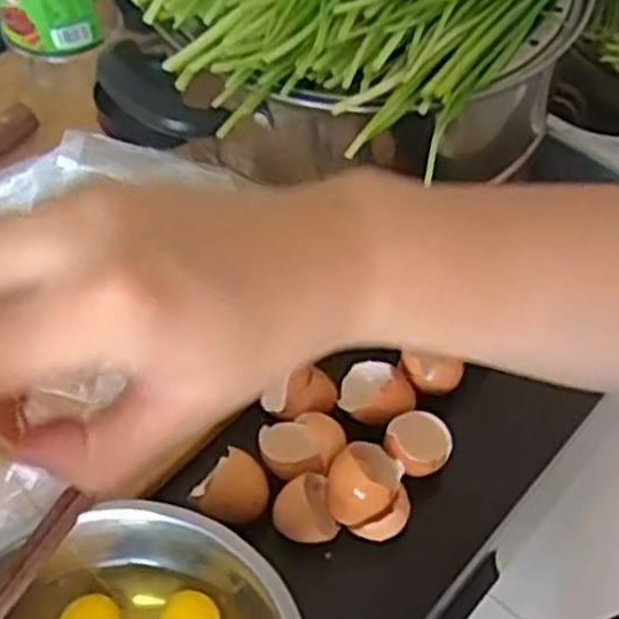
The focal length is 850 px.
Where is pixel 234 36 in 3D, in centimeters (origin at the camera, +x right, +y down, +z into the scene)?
(-3.7, -14.3, 47.9)

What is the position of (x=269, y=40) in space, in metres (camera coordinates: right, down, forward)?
(-0.018, -0.141, 0.477)

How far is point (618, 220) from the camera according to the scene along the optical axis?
1.003ft

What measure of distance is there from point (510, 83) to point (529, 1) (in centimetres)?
4.6

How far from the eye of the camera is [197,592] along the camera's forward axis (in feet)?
1.629

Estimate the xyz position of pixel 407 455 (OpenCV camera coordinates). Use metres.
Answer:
(0.062, 0.092, 0.525)

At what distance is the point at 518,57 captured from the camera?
0.504 metres

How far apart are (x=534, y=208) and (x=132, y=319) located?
0.160 metres

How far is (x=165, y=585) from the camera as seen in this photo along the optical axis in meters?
0.507

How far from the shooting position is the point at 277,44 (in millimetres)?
475

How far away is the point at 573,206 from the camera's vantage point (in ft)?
1.004

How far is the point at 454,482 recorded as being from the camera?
1.855ft

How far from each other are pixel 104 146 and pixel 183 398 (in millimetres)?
211

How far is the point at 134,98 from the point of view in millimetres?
492

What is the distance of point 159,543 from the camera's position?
49.3cm
